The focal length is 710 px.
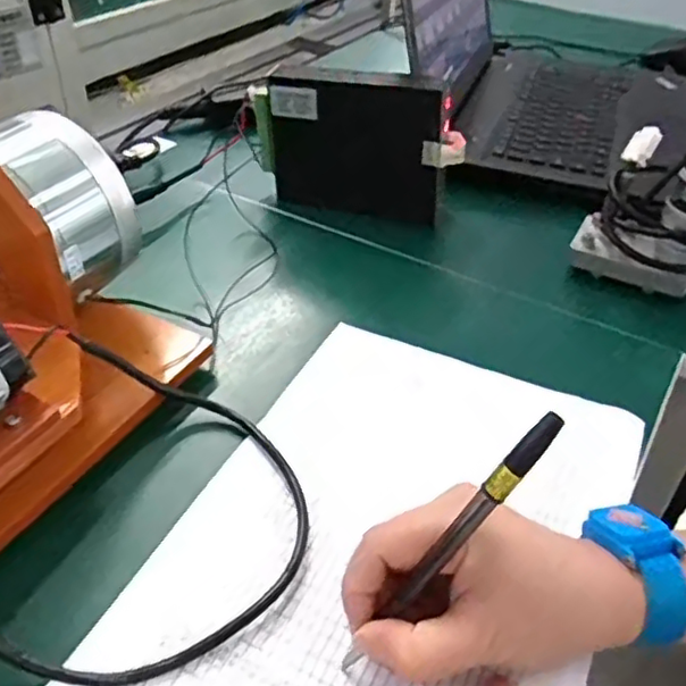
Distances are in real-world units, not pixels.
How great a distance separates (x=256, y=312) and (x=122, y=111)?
168.4 centimetres

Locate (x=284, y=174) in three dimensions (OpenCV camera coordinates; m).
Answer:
(-0.053, -0.153, 0.646)

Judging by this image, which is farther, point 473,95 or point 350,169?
point 473,95

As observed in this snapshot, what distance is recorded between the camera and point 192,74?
84.79 inches

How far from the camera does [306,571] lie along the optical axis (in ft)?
1.174

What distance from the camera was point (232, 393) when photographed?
45.5 cm

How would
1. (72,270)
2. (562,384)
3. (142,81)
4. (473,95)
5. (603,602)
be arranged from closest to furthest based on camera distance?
(603,602)
(72,270)
(562,384)
(473,95)
(142,81)

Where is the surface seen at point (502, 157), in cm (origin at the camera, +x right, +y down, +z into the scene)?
(15.8, -18.4, 70.6)

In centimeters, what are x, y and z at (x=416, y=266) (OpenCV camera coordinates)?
(6.3, -6.6, 61.4)

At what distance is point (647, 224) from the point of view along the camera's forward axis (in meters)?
0.534

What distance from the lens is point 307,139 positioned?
61.7 centimetres

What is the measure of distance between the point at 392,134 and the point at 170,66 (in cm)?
168.8

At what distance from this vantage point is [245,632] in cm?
33.2

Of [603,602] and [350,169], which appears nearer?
[603,602]

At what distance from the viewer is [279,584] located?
1.157 feet

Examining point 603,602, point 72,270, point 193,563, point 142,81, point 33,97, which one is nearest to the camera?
point 603,602

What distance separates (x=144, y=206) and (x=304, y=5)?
5.882 ft

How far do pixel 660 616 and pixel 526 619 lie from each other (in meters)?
0.061

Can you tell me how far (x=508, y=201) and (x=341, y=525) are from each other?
0.393 meters

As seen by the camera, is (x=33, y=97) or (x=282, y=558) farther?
(x=33, y=97)

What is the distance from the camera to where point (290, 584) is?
354 millimetres

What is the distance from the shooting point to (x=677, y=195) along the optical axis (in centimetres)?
52.8

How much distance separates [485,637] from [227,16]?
216.4 cm
